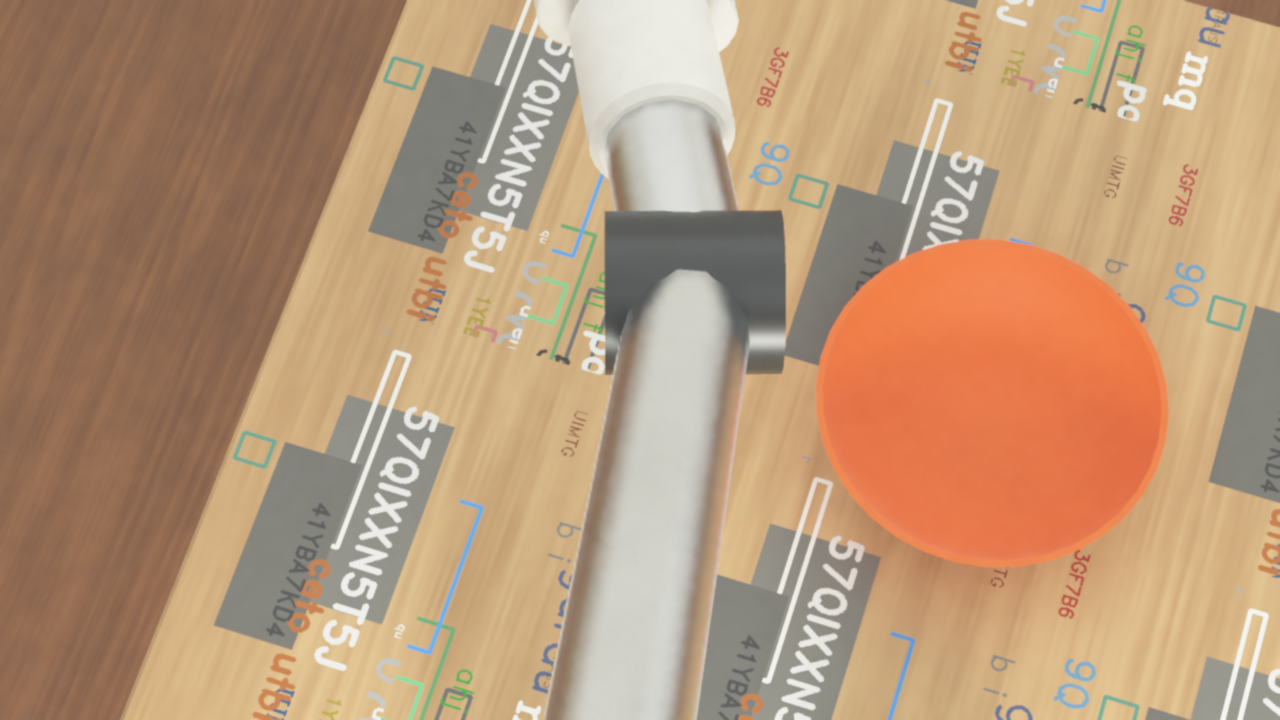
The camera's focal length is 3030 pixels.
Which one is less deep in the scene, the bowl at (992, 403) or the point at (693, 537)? The point at (693, 537)
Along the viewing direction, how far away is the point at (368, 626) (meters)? 1.28 m
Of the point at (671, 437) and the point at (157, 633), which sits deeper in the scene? The point at (157, 633)
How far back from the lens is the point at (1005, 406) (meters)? 1.32 m
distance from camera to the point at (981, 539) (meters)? 1.29 m
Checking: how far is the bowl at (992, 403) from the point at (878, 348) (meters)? 0.06 m
